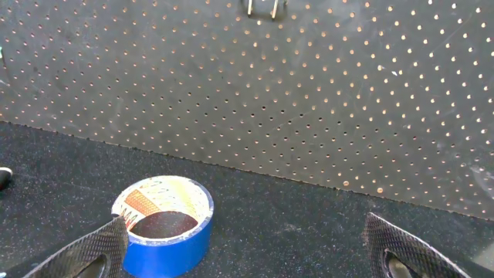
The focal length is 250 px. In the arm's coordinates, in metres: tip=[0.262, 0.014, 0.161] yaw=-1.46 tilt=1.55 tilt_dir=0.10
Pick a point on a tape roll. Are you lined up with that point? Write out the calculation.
Tape roll: at (165, 257)
Where the gripper would land if lowered straight down: below the image
Error right in the image ≈ -0.049 m
Error up in the image ≈ 0.065 m
Image right, in the arm's axes = (cos(yaw), sin(yaw)) = (cos(-1.46), sin(-1.46)) = (0.111, -0.994)
Image up, in the arm's axes = (-sin(yaw), cos(yaw)) = (0.994, 0.111)
Move = error right × image right + error up × image up = -0.049 × (0.111, -0.994) + 0.065 × (0.994, 0.111) = (0.059, 0.056) m
Goal = tip + move = (0.262, 0.014) + (0.059, 0.056) = (0.321, 0.070) m
Length of the move = √(0.059² + 0.056²) = 0.081 m
Lined up (within 0.02 m)? 0.081 ≥ 0.02, so no
